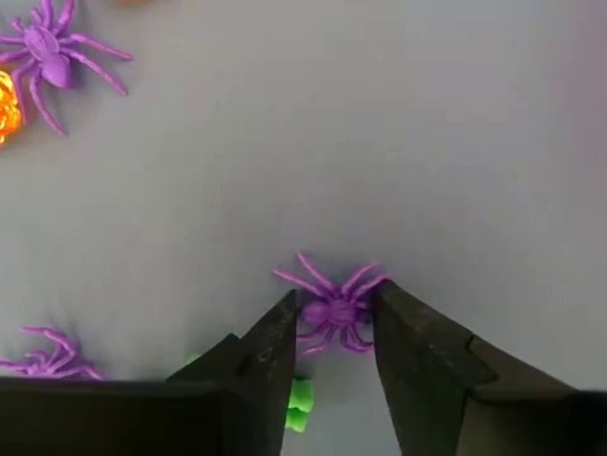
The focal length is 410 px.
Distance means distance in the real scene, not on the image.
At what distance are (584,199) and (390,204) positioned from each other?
0.159 ft

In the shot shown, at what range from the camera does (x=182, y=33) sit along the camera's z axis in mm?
93

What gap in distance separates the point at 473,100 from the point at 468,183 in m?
0.019

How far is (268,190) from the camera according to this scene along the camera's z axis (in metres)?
0.100

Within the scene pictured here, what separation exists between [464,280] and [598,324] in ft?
0.128

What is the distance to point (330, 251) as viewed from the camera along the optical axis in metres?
0.104

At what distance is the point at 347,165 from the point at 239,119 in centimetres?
2.8

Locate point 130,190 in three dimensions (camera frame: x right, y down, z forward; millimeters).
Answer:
(-43, -9, 99)

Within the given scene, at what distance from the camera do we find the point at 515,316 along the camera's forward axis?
10.9cm

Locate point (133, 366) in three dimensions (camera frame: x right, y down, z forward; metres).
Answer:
(-0.046, 0.038, 0.109)

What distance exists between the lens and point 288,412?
10.4 cm

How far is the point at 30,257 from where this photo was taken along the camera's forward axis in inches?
4.02

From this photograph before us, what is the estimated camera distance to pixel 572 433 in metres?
0.041

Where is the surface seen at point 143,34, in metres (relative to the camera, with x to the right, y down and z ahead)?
(-0.037, -0.044, 0.092)

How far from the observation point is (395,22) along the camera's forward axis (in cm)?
9.3

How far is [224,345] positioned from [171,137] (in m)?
0.053

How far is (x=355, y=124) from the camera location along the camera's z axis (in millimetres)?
98

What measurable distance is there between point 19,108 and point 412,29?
0.092 meters
